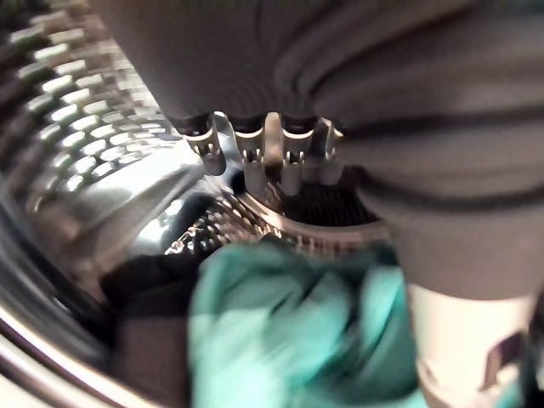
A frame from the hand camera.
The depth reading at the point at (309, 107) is 73mm.
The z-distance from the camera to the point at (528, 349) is 107mm.
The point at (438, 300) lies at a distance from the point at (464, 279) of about 11mm.
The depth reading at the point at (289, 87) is 68mm.
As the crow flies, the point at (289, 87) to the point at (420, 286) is 65mm.
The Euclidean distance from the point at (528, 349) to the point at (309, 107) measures 129mm.
